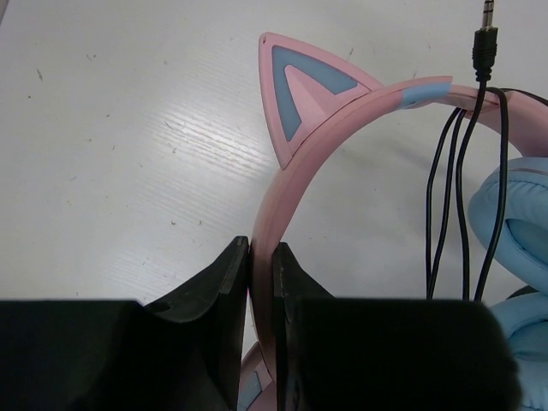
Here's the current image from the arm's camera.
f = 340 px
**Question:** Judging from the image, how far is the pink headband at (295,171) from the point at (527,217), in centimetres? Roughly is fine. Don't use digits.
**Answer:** twelve centimetres

